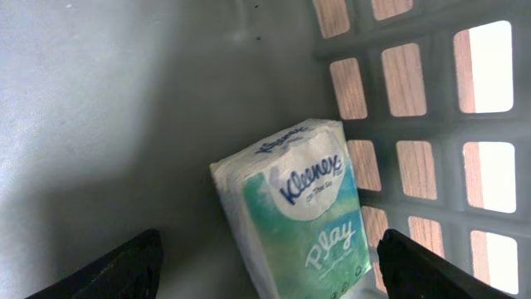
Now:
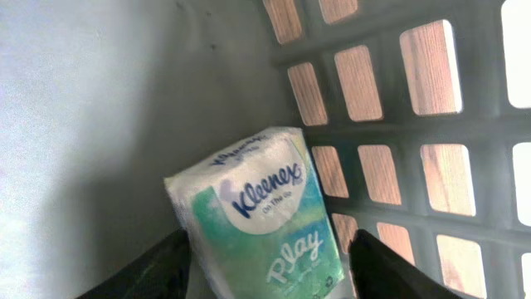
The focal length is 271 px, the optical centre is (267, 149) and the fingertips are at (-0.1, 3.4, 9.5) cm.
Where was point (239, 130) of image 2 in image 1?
[277, 122]
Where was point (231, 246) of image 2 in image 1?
[276, 231]
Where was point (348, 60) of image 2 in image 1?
[396, 57]
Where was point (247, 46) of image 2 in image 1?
[291, 40]
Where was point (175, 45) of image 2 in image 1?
[223, 36]
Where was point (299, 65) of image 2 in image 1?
[343, 60]
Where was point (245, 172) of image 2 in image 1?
[291, 160]
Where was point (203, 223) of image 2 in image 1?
[252, 208]
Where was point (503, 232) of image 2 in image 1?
out of view
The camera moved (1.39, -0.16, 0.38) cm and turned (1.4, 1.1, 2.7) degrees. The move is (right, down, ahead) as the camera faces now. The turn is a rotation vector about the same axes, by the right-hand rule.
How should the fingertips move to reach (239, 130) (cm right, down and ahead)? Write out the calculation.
In image 1: (277, 122)
Lens distortion: small
With the camera's turn undone = (277, 122) rotated by (-1.4, -1.1, -2.7) degrees = (271, 128)
Parallax in x = 271 − 239 = 32 px
Pixels from centre = 271 − 267 = 4 px
Depth = (focal length × move right − pixels from centre × move ahead) ÷ parallax = (271 × 1.39 − 4 × 0.38) ÷ 32 = (376.69 − 1.52) ÷ 32 = 375.17 ÷ 32 = 11.7 cm
Right of the camera = (x − centre x) × depth ÷ focal length = (239 − 267) × 11.7 ÷ 271 = -1.2 cm
Down from the camera = (y − centre y) × depth ÷ focal length = (130 − 149) × 11.7 ÷ 271 = -0.8 cm
From the fingertips = (right, down, depth) − fingertips = (-1.2, -0.8, 11.7) − (-0.1, 3.4, 9.5) = (-1.1, -4.2, 2.2) cm
Between the fingers? no
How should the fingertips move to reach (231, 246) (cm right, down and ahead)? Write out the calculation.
In image 1: (276, 231)
Lens distortion: small
With the camera's turn undone = (276, 231) rotated by (-1.4, -1.1, -2.7) degrees = (275, 238)
Parallax in x = 275 − 231 = 44 px
Pixels from centre = 275 − 267 = 8 px
Depth = (focal length × move right − pixels from centre × move ahead) ÷ parallax = (271 × 1.39 − 8 × 0.38) ÷ 44 = (376.69 − 3.04) ÷ 44 = 373.65 ÷ 44 = 8.5 cm
Right of the camera = (x − centre x) × depth ÷ focal length = (231 − 267) × 8.5 ÷ 271 = -1.1 cm
Down from the camera = (y − centre y) × depth ÷ focal length = (246 − 149) × 8.5 ÷ 271 = 3.0 cm
From the fingertips = (right, down, depth) − fingertips = (-1.1, 3.0, 8.5) − (-0.1, 3.4, 9.5) = (-1.0, -0.4, -1.0) cm
Between the fingers? yes
